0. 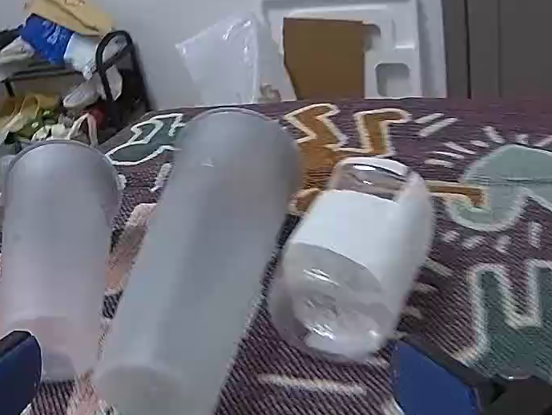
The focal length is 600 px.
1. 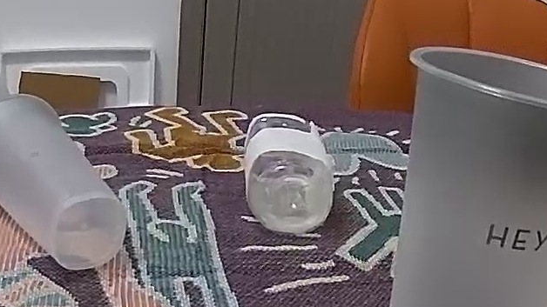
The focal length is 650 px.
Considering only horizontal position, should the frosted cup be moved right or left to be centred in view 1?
Left.

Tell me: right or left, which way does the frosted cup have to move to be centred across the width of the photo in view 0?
Right.

